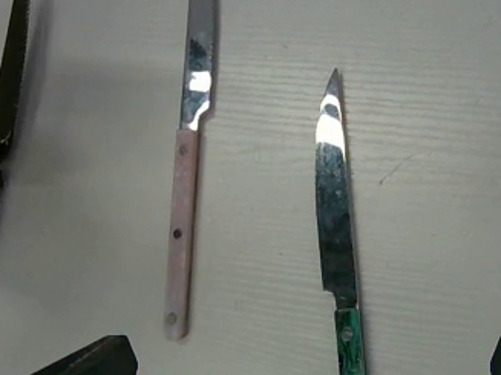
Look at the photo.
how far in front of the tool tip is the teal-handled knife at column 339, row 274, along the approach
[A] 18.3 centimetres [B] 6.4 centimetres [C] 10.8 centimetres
C
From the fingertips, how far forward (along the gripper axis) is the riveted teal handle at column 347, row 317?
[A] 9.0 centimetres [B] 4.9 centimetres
A
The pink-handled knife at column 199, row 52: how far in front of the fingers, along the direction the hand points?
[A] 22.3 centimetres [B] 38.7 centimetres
A
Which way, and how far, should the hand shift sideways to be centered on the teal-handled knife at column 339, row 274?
Right: 1.4 centimetres.
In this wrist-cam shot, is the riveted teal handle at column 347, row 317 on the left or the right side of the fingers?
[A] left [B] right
B
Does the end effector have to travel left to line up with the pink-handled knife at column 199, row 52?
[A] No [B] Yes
B
